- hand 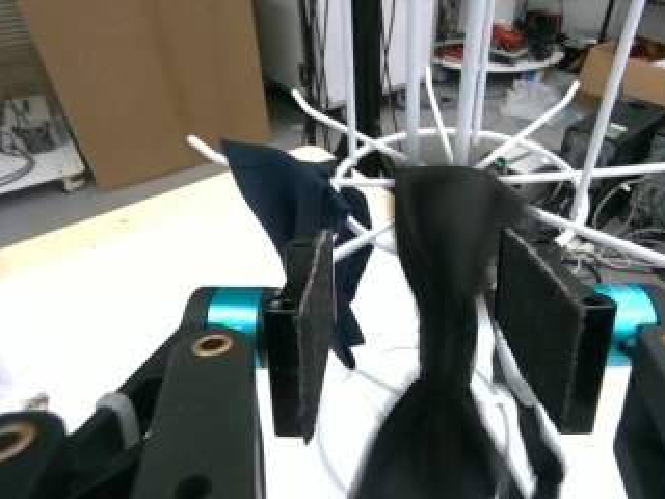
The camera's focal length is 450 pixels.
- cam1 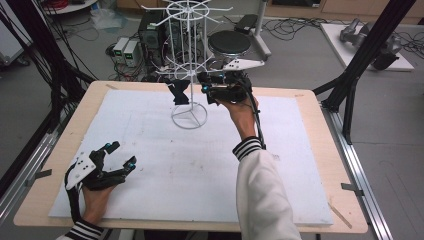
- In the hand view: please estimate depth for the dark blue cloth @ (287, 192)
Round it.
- 16 cm
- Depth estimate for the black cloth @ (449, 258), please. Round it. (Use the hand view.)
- 10 cm
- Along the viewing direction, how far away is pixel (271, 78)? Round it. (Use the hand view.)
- 242 cm
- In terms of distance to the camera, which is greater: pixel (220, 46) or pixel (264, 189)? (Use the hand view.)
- Pixel (220, 46)
